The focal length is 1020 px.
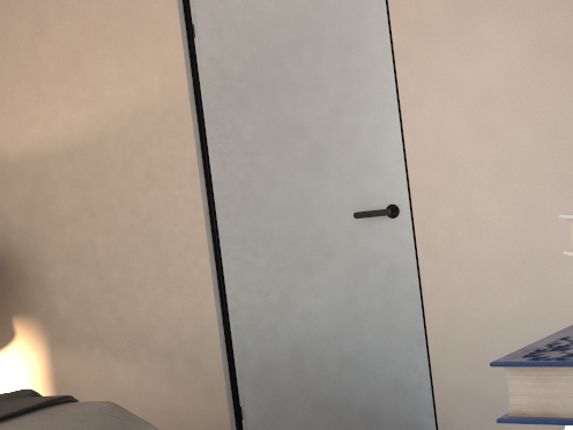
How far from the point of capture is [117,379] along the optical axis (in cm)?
492

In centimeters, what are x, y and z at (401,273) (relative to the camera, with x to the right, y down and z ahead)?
(48, 25, 424)

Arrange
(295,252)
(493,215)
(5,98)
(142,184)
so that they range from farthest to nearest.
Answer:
(5,98)
(142,184)
(295,252)
(493,215)

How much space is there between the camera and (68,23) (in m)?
4.89

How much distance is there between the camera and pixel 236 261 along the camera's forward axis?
4619mm

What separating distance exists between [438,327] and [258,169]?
1.07m

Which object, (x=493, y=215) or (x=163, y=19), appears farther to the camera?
(x=163, y=19)

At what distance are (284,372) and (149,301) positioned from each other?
732 mm

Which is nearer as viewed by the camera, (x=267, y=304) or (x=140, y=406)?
(x=267, y=304)

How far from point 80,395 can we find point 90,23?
176cm

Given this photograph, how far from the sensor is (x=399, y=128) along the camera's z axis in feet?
13.8

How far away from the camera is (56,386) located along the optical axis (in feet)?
16.7

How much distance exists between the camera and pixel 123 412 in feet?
9.61

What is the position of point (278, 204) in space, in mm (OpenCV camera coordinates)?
(-29, -48, 4492)

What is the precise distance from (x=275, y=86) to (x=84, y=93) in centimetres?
98

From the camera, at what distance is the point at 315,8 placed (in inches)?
171

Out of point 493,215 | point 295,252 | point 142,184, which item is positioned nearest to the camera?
point 493,215

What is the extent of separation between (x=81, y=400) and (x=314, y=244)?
4.81 feet

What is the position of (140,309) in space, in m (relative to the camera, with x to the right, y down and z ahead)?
(-0.67, 0.44, 4.83)

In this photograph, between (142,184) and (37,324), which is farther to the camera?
(37,324)

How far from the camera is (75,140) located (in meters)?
4.92

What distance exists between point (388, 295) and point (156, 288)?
113cm

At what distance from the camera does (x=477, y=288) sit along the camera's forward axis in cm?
403
